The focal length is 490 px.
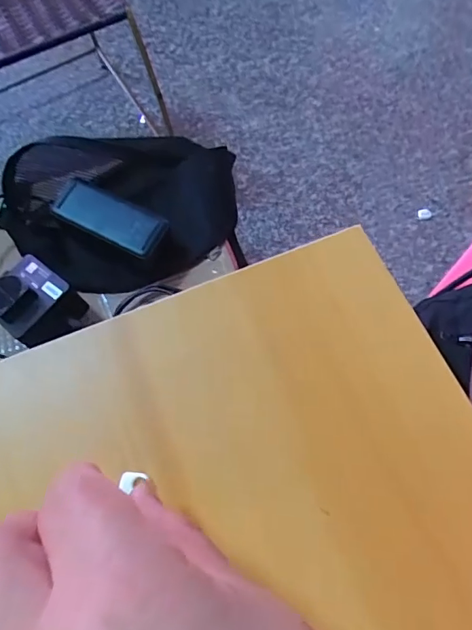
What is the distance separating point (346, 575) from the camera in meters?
0.18

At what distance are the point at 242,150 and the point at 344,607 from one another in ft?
2.91

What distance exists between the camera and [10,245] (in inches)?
22.74

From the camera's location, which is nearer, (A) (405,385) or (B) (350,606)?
(B) (350,606)

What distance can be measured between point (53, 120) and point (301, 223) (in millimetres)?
578

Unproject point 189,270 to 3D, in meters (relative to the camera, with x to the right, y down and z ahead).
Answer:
(-0.052, -0.051, 0.551)

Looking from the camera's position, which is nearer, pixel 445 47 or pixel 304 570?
pixel 304 570

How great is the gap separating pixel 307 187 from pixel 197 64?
0.42 meters

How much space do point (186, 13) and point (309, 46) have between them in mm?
315

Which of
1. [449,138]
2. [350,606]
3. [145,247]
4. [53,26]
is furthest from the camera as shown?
[449,138]

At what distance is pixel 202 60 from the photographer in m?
1.08

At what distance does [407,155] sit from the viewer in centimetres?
93.6

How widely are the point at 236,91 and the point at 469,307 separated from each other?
0.85 m

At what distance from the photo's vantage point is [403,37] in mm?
1058

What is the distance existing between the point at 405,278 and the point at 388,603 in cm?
70.3

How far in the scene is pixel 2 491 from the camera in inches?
7.55

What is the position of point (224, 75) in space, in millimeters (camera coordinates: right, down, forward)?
(-25, -511, 1044)

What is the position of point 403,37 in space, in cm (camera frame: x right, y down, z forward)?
(36.1, -59.6, 105.8)

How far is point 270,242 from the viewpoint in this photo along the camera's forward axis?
859mm

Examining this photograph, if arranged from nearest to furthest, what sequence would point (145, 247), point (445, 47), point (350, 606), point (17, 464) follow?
1. point (350, 606)
2. point (17, 464)
3. point (145, 247)
4. point (445, 47)

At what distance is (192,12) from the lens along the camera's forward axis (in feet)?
3.77

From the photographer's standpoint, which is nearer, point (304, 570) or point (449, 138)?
point (304, 570)

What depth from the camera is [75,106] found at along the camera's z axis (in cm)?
102.5
